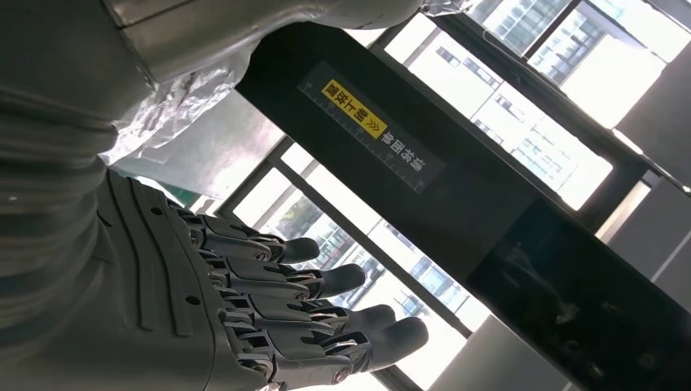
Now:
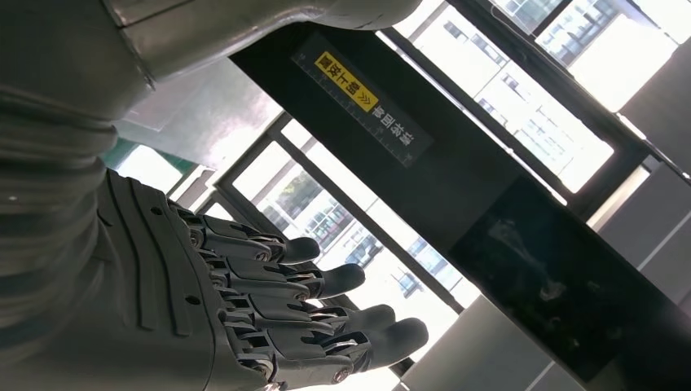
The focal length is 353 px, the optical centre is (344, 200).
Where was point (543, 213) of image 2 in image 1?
[562, 235]
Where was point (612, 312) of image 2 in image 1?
[642, 338]
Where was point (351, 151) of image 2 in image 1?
[361, 177]
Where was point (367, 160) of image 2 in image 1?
[378, 186]
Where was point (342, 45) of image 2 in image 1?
[347, 70]
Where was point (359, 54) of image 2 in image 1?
[366, 81]
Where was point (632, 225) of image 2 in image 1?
[637, 240]
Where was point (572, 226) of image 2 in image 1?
[592, 248]
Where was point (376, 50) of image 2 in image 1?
[382, 74]
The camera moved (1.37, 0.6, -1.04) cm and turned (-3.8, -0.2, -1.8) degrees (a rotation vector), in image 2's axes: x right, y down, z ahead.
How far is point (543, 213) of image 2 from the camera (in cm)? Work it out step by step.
Match in image 1: (562, 235)
Lens distortion: small
With the camera's turn undone = (562, 235) rotated by (3.8, 0.2, 1.8) degrees = (562, 218)
Parallax in x = 562 - 543 = 19 px
Pixels from centre = 562 - 344 = 218 px
Depth = (focal length * move right - pixels from centre * move ahead) / parallax = (353 * 1.37 - 218 * (-1.04)) / 19 = (483.61 - (-226.72)) / 19 = 710.33 / 19 = 37.4 cm
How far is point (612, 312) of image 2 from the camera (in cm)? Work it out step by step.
Match in image 1: (642, 338)
Lens distortion: small
With the camera's turn undone = (642, 338) rotated by (3.8, 0.2, 1.8) degrees = (633, 321)
Parallax in x = 633 - 612 = 21 px
Pixels from centre = 633 - 344 = 289 px
Depth = (focal length * move right - pixels from centre * move ahead) / parallax = (353 * 1.37 - 289 * (-1.04)) / 21 = (483.61 - (-300.56)) / 21 = 784.17 / 21 = 37.3 cm
